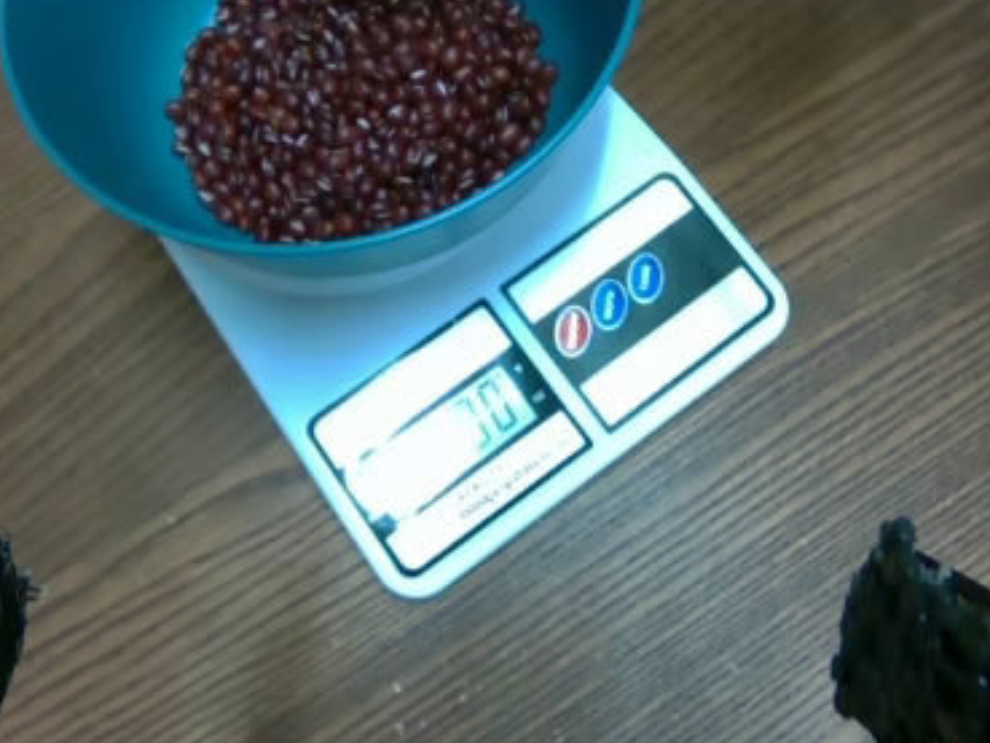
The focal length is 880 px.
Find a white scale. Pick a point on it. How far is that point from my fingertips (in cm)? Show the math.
Where the fingertips would meet: at (437, 583), depth ≈ 9.5 cm
White scale: at (462, 379), depth ≈ 26.5 cm
Ahead = object depth − fingertip depth = 26.5 − 9.5 = 17.0 cm
Right of the fingertips ≈ 0.6 cm
Down from the fingertips ≈ -0.2 cm
Total distance = √(ahead² + right² + down²) = √(17.0² + 0.6² + (-0.2)²) = 17.0 cm
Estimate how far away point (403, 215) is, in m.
0.249
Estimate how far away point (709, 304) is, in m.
0.270
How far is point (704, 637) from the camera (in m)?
0.254
